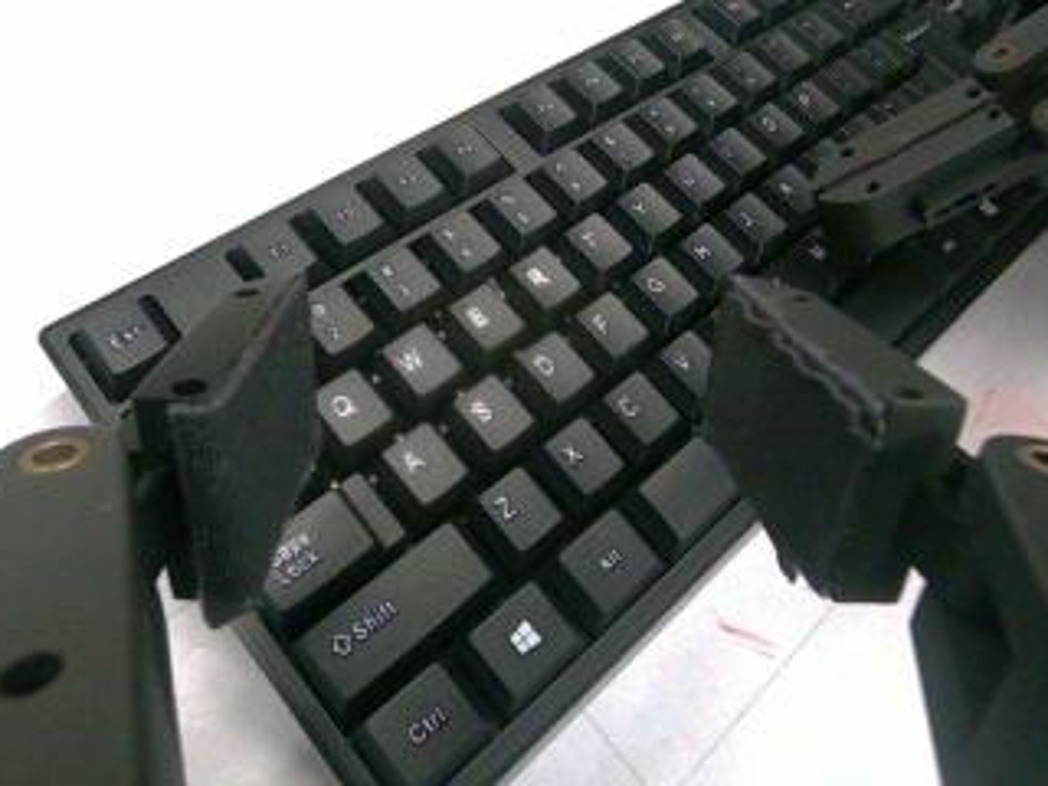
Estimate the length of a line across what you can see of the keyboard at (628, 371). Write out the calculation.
True span ≈ 13.2 cm
Edge pixels: (488, 100), (723, 554)
Span in pixels = √((723 - 488)² + (554 - 100)²) = 511 px
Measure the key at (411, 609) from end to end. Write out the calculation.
True span ≈ 3.8 cm
Edge pixels: (315, 687), (476, 558)
Span in pixels = √((476 - 315)² + (687 - 558)²) = 206 px
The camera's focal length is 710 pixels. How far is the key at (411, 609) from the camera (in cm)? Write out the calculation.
Depth = focal length · true span / span in pixels = 710 · 3.8 / 206 = 13.1 cm
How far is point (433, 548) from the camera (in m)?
0.139
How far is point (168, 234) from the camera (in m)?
0.184
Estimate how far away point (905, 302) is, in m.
0.187
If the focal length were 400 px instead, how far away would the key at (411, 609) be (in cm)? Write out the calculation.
Depth = focal length · true span / span in pixels = 400 · 3.8 / 206 = 7.4 cm
